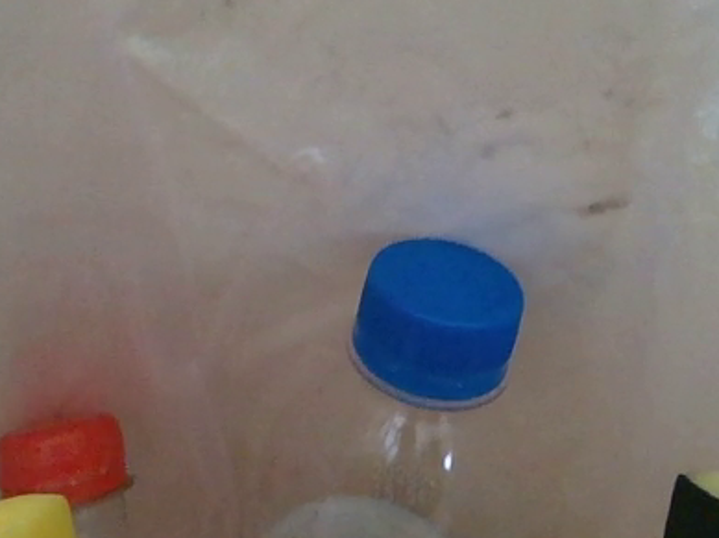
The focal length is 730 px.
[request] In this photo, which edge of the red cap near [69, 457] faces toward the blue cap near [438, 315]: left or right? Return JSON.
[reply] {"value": "right"}
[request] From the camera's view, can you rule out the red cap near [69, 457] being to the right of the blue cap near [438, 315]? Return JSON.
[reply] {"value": "yes"}
